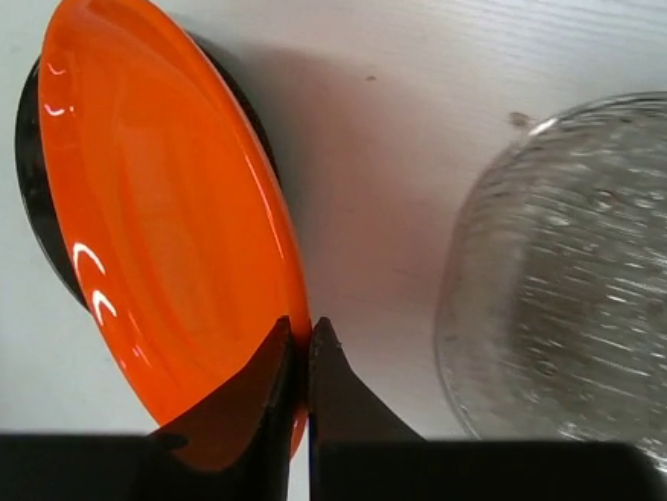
Tell me the depth offset from the spot at (288,315) to the spot at (562,145). I need it in inches. Just the number.
2.3
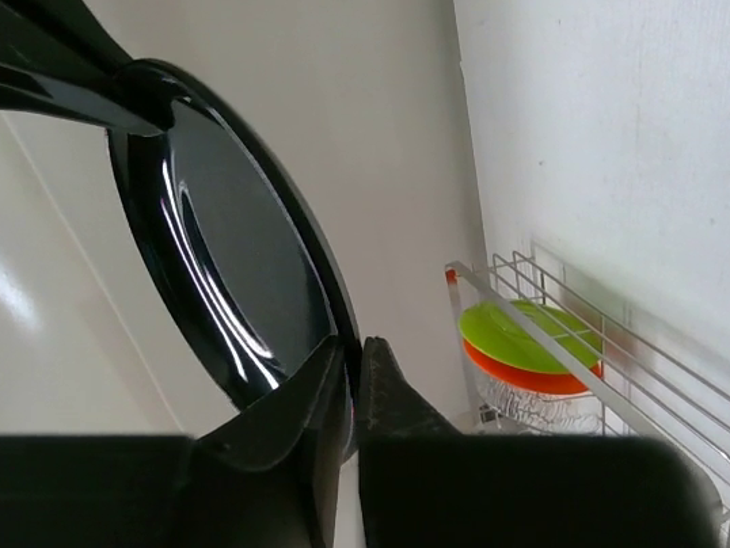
Tell me the depth offset from the spot at (276,177) to the spot at (221,204). I need it in inches. Just the number.
2.5
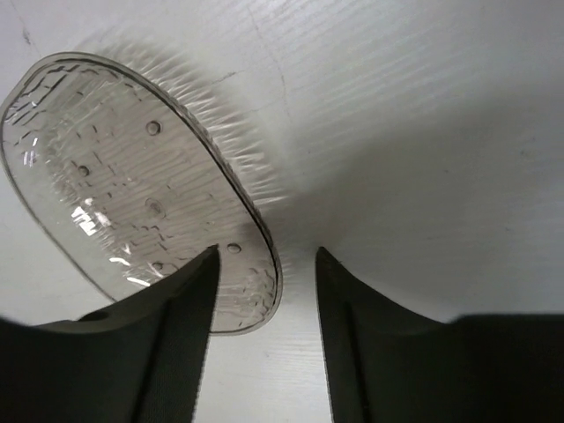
Tell me the depth offset from the spot at (456,104) to the spot at (97,233). I need it in inches. Just the number.
4.5
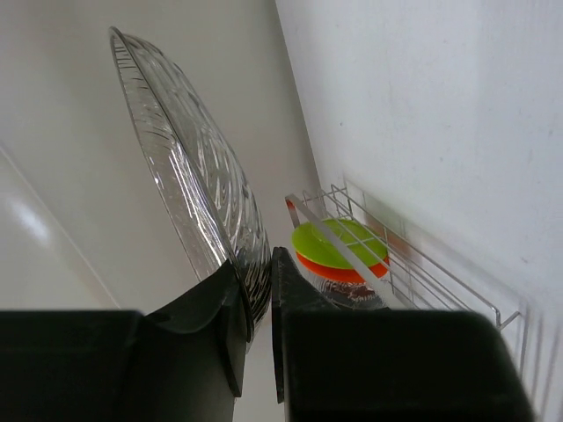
Tell me the depth offset from the spot at (549,373) to the spot at (366,201). I need it in inches. Just the number.
9.8
